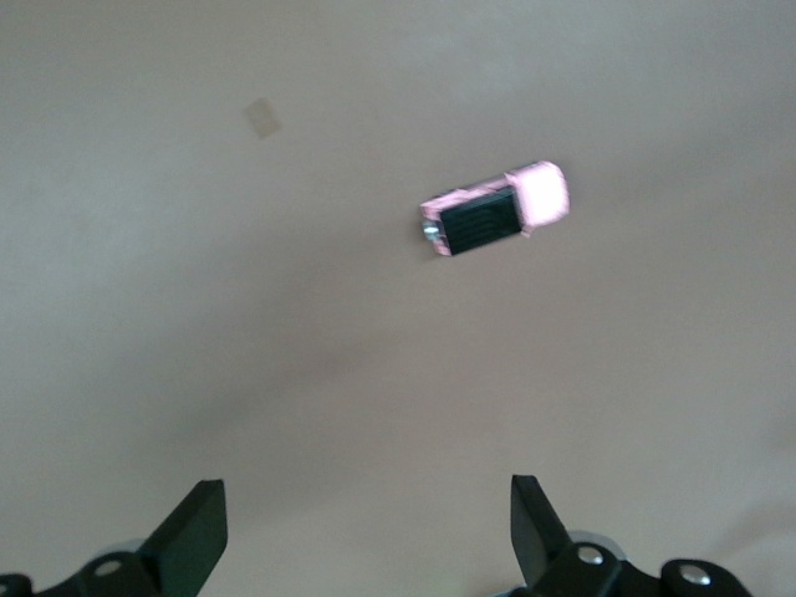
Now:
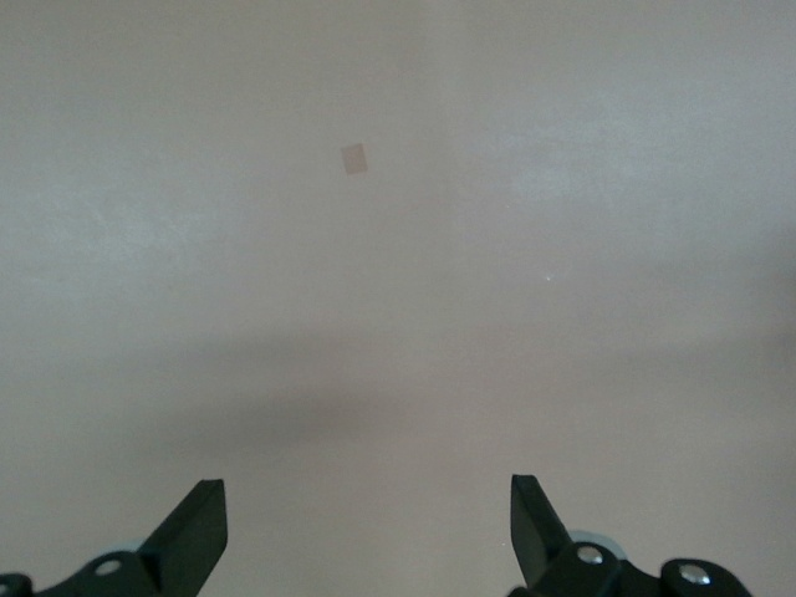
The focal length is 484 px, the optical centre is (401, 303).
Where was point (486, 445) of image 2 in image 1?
[501, 379]
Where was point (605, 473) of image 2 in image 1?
[628, 370]
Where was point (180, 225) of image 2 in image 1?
[101, 255]
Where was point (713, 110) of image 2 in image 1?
out of view
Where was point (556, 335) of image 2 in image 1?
[545, 248]
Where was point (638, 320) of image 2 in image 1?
[631, 206]
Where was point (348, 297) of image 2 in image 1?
[311, 276]
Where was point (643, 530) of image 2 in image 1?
[677, 411]
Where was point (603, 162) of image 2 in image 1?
[553, 32]
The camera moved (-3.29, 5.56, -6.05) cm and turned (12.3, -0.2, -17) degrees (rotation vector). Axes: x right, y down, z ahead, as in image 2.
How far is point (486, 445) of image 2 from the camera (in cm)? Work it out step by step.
In image 1: (501, 379)
Lens distortion: small
Corrected for the turn = (501, 379) rotated by (-12.3, 0.2, 17) degrees = (465, 518)
Disparity in y = 518 - 445 = 73 px
Pixels from centre = 518 - 303 = 215 px
Depth = (focal length * move down - pixels from centre * move ahead) / disparity = (484 * 5.56 - 215 * (-6.05)) / 73 = (2691.04 - (-1300.75)) / 73 = 3991.79 / 73 = 54.7 cm
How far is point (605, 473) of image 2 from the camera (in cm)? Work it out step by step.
In image 1: (628, 370)
Lens distortion: small
Corrected for the turn = (628, 370) rotated by (-12.3, 0.2, 17) degrees = (599, 550)
Disparity in y = 550 - 473 = 77 px
Pixels from centre = 550 - 303 = 247 px
Depth = (focal length * move down - pixels from centre * move ahead) / disparity = (484 * 5.56 - 247 * (-6.05)) / 77 = (2691.04 - (-1494.35)) / 77 = 4185.39 / 77 = 54.4 cm
